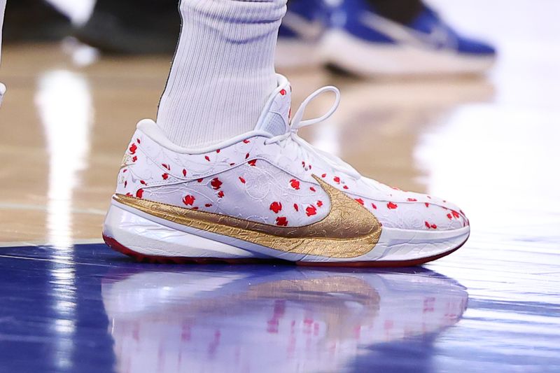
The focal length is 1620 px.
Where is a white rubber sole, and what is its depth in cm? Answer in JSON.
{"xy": [226, 248], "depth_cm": 140.1}
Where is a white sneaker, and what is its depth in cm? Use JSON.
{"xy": [271, 201], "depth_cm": 140.4}
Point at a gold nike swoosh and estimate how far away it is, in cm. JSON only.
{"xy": [296, 240], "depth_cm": 141.3}
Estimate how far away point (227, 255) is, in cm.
140.2
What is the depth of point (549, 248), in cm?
152.3
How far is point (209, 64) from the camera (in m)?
1.390
